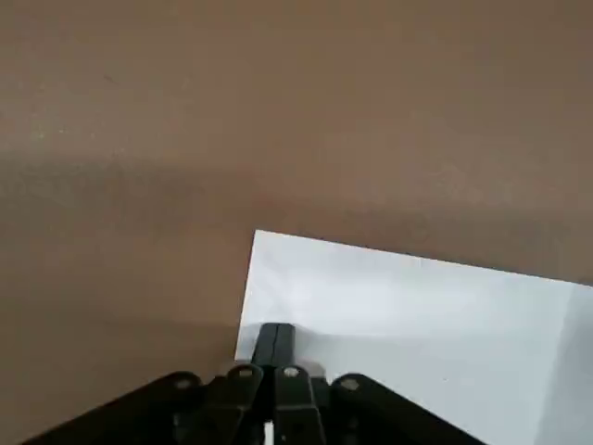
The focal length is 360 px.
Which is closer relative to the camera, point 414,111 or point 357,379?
point 357,379

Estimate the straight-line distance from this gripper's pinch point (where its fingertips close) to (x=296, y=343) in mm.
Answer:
8

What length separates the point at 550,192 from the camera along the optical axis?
0.160m

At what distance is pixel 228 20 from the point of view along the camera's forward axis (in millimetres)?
145

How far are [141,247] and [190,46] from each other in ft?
0.279

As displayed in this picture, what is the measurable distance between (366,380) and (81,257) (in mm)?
125

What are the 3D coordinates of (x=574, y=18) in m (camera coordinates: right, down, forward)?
(0.118, -0.090, 0.153)

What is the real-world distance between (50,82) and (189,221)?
7.8cm

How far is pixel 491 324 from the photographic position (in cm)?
16.3

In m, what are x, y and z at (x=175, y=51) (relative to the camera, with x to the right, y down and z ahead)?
(-0.050, -0.072, 0.145)

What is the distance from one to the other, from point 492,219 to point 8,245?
207 millimetres

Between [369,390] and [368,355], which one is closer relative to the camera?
[369,390]

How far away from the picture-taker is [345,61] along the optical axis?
0.490ft

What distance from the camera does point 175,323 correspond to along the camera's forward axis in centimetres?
15.5

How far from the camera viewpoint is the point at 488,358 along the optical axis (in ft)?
0.538

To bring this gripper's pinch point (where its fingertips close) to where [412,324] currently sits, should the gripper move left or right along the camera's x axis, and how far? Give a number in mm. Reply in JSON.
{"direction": "right", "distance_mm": 60}

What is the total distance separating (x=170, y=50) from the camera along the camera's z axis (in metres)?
0.145

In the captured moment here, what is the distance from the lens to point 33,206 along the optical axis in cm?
14.7

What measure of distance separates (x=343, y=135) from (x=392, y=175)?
0.089 ft

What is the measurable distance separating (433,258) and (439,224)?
1.5cm

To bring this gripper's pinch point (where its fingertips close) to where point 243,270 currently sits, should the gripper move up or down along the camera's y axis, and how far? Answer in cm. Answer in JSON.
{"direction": "up", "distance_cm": 3.2}

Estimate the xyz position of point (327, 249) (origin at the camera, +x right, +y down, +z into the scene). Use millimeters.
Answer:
(13, 10, 155)

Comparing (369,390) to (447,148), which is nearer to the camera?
(369,390)

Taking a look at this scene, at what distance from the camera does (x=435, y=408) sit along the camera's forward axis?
16.5 centimetres

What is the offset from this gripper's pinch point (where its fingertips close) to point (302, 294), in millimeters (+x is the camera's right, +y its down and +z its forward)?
(10, -22, 0)
